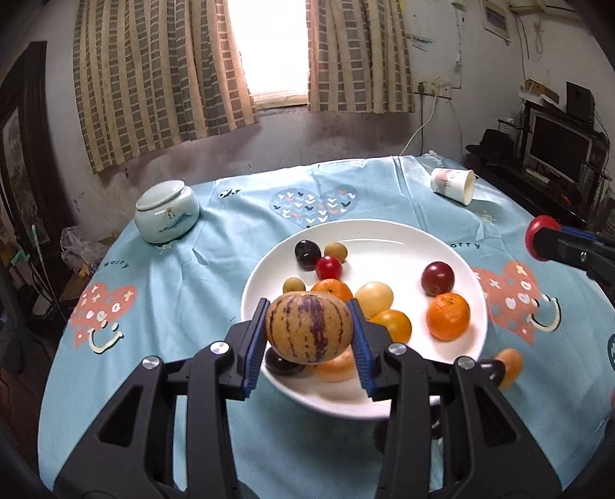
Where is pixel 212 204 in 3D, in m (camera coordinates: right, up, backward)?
(-0.197, 0.080, -0.462)

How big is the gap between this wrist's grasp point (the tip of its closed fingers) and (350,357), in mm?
76

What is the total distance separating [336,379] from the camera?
167 millimetres

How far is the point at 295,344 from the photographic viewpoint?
0.090 metres

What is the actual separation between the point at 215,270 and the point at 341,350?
259 millimetres

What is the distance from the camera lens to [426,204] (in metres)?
0.392

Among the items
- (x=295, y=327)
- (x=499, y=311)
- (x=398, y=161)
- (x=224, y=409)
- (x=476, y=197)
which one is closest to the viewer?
(x=224, y=409)

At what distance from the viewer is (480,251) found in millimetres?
286

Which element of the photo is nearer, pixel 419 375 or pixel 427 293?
pixel 419 375

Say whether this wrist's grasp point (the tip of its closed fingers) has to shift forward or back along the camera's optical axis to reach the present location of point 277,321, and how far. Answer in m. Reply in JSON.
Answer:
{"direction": "back", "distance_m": 0.036}

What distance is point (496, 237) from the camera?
29.9 centimetres

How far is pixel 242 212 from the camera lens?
42.6 centimetres

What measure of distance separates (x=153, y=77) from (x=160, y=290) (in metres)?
0.861

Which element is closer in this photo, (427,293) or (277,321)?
(277,321)

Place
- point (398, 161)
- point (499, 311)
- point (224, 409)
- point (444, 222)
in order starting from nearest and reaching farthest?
point (224, 409), point (499, 311), point (444, 222), point (398, 161)

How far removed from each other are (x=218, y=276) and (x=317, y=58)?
33.05 inches

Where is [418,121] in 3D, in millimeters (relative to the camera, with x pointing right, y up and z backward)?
(538, 588, -943)

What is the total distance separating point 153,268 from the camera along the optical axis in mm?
318

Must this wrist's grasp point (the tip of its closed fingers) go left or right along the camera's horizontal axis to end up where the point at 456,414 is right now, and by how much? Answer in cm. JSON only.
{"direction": "right", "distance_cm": 4.6}

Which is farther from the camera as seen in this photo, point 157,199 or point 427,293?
point 157,199

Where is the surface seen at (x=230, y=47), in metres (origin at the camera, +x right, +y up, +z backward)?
(-0.292, 0.747, -0.630)

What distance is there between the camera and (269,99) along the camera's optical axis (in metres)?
0.843

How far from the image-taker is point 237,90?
746 millimetres

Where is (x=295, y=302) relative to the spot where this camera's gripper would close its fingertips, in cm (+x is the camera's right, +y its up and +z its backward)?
(-0.5, 1.0, 3.4)

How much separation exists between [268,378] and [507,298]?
290 mm

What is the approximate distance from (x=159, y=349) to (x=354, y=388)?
0.690 ft

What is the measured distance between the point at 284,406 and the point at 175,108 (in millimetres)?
982
